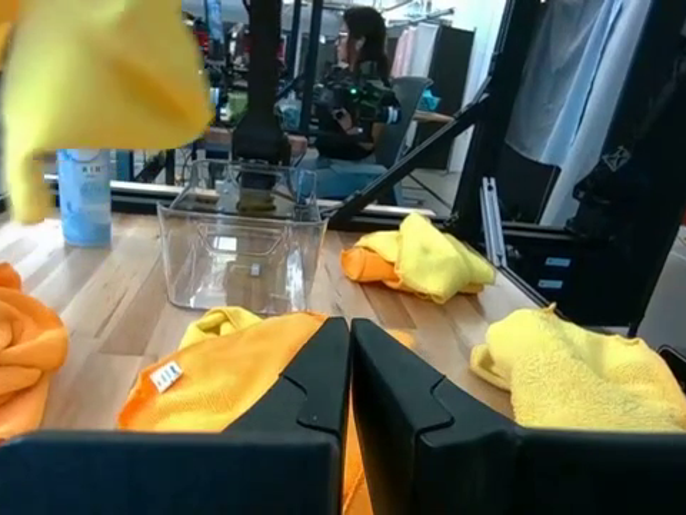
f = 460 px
[request] From the point at (505, 464), how far is the point at (36, 128) in centimeters? Answer in JSON.
[reply] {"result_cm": 32.4}
[request] So is the point at (525, 208) further from the camera than 200 cm, would you say? Answer in JSON.
[reply] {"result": true}
[request] Is distance camera to the point at (505, 464) smaller than 8 cm? Answer in JSON.
[reply] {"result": true}
[request] Tell me the depth offset from the point at (36, 128) to the point at (605, 253). (Unit: centimeters) Answer in JSON.
[reply] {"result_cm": 60.2}
[request] Is the point at (452, 97) in front of the point at (265, 119), as seen from the camera? Answer in JSON.
[reply] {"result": false}
[request] Give me the range from the camera to the point at (520, 396). (Unit: centimeters) Answer in JSON.
[reply] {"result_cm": 34.6}
